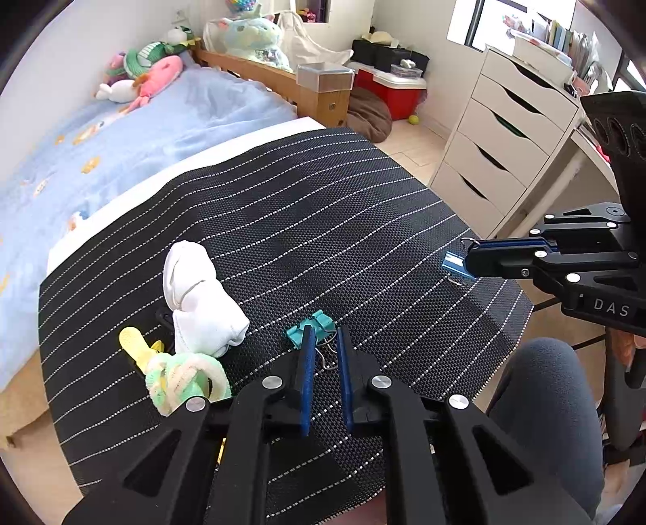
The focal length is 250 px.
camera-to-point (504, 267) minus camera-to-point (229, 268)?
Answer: -4.8 cm
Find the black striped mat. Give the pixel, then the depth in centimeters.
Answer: (282, 225), 18.6 cm
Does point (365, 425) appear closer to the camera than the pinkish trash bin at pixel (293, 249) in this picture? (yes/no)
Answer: I don't see any pinkish trash bin in this image.
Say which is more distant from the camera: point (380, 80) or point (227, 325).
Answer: Point (380, 80)
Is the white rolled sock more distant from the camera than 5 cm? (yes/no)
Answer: Yes
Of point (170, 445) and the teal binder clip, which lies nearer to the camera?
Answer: Point (170, 445)
